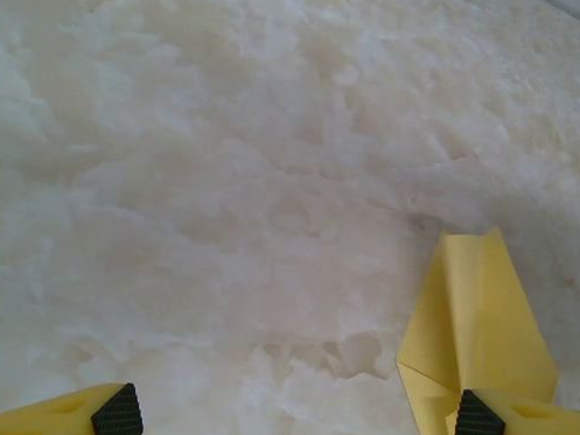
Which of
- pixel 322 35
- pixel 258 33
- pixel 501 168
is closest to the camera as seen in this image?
pixel 258 33

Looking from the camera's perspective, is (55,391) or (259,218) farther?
(259,218)

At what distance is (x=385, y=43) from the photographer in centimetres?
38.2

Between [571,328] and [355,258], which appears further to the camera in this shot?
[571,328]

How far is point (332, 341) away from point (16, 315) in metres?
0.16

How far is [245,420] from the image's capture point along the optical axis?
8.96 inches

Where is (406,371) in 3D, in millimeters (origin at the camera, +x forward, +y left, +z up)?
(275, -71, -94)

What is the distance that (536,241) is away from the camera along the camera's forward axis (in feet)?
1.21

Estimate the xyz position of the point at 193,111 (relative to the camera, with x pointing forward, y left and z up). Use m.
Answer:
(0.284, 0.059, 0.064)

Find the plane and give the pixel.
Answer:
(477,308)

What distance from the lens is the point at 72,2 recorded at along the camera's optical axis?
27.8 cm

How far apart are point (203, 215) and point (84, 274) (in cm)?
7.0

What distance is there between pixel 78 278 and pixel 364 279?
164 mm

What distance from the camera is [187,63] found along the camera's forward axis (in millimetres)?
295

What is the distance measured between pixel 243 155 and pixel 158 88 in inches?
2.53

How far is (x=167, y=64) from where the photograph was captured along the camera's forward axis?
28.9 cm

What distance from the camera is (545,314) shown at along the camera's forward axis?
34.5 centimetres

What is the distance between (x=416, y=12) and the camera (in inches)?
16.41
